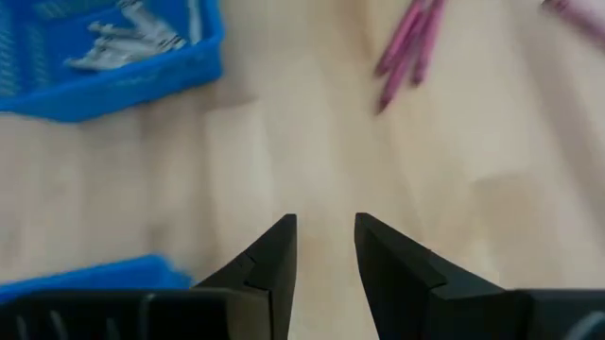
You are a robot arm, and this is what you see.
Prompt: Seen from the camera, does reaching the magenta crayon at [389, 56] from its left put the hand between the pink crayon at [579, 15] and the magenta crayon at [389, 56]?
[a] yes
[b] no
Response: [b] no

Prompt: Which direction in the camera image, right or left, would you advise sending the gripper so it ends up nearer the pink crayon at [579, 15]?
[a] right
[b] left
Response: [a] right

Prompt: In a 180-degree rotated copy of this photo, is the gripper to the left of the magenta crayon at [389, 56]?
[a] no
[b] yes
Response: [a] no

